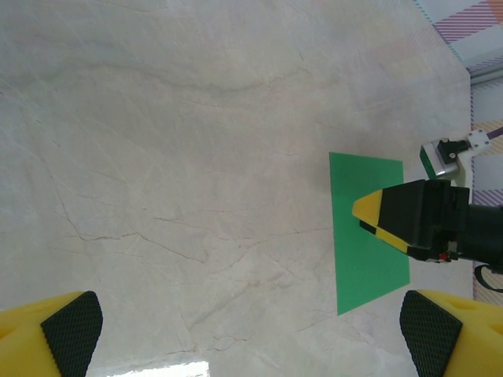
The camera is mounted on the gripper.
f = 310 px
Relative to the end effector, the green paper located at (x=371, y=269) falls on the right.
